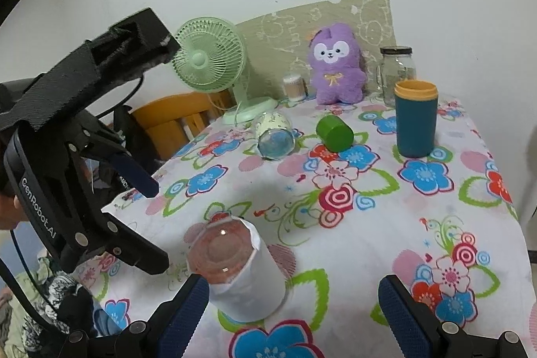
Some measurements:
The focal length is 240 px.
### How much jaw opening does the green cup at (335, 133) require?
6.6 cm

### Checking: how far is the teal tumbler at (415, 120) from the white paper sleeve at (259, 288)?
28.3 cm

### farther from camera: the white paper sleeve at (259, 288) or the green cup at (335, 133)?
the green cup

